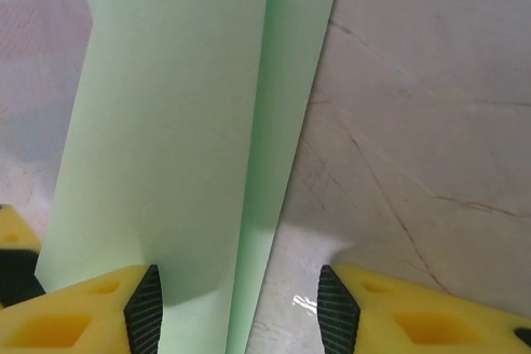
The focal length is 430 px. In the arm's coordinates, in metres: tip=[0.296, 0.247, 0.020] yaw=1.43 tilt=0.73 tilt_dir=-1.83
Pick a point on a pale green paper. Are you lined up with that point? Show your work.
Pale green paper: pixel (149, 191)
Where the gripper would land, going straight down: (274, 258)
Error right in the picture: about -0.020 m
Error up in the picture: about 0.019 m
Picture right, in the arm's axes = (cos(yaw), sin(yaw)) = (cos(1.43), sin(1.43)) = (0.140, 0.990)
Picture up, in the arm's axes = (-sin(yaw), cos(yaw)) = (-0.990, 0.140)
Move = error right * picture right + error up * picture up = -0.020 * (0.140, 0.990) + 0.019 * (-0.990, 0.140) = (-0.022, -0.017) m
New position = tip + move = (0.296, 0.247) + (-0.022, -0.017) = (0.274, 0.230) m
Distance to move = sqrt((-0.022)^2 + (-0.017)^2) = 0.028 m
Lined up (within 0.02 m)? 0.028 >= 0.02, so no
